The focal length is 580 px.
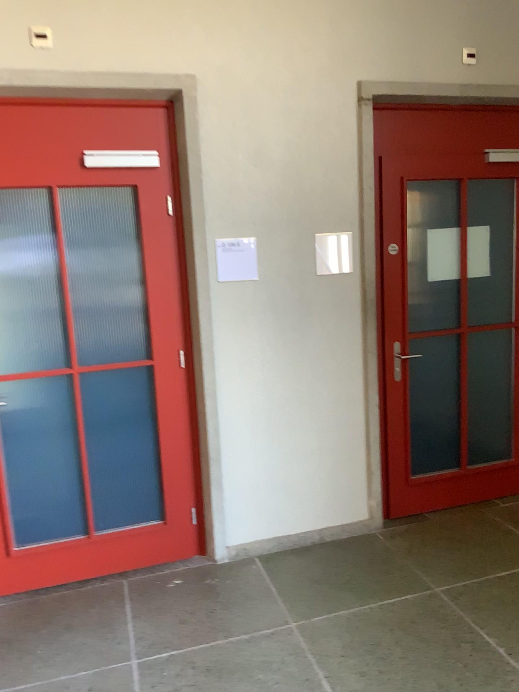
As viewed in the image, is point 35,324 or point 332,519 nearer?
point 332,519

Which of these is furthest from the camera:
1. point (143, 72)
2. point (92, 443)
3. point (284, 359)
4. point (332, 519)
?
point (332, 519)

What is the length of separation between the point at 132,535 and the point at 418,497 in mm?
1710

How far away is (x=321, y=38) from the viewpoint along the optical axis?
292 centimetres

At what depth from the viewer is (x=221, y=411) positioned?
3.03 meters

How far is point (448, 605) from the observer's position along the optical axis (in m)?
2.60

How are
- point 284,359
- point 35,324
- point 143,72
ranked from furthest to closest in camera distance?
1. point 35,324
2. point 284,359
3. point 143,72

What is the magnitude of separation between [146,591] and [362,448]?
4.55ft

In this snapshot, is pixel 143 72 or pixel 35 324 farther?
pixel 35 324

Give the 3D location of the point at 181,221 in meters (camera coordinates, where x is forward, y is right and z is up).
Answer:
(2.87, -0.38, 0.58)

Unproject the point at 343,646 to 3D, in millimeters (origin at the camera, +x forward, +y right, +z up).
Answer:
(2367, 349, -1263)

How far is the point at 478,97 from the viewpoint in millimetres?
3199

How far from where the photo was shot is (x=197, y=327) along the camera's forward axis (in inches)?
116

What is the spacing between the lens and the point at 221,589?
282 cm

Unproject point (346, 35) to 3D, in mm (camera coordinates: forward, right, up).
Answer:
(2951, 449, 1553)

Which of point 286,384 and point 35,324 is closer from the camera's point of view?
point 286,384

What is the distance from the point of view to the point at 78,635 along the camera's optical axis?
2.52 metres

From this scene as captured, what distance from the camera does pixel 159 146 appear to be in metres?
2.81

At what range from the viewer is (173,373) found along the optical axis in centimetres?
300

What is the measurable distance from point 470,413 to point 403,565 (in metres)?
1.07

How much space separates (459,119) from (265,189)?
1260mm

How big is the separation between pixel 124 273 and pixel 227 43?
3.99 ft

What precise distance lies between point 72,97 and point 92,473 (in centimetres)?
181
